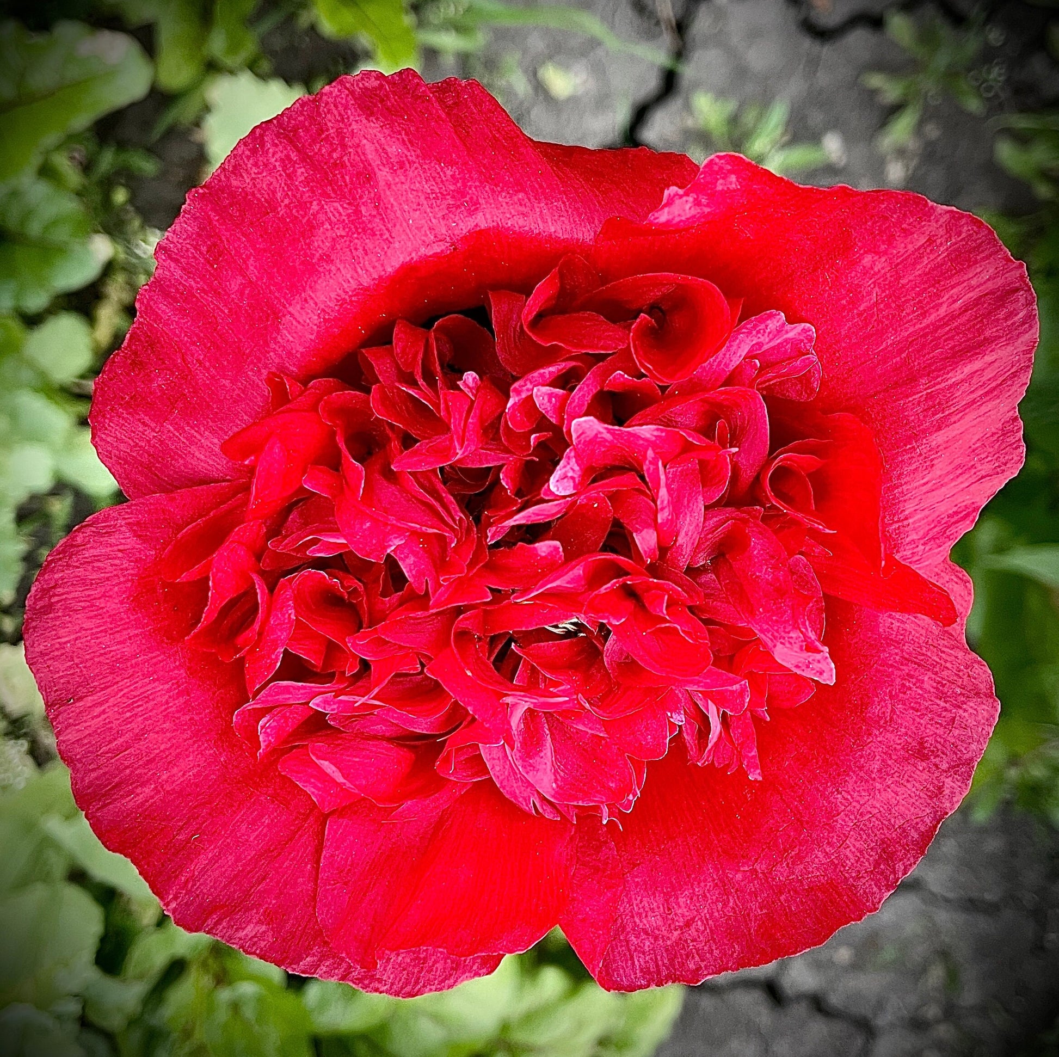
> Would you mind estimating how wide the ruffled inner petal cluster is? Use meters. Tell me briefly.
Looks like 0.077 m.
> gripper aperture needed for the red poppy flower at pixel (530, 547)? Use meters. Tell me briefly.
Roughly 0.111 m.
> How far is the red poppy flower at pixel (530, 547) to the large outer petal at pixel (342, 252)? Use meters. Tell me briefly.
Straight line: 0.037 m.
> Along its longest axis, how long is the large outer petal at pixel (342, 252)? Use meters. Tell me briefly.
around 0.065 m
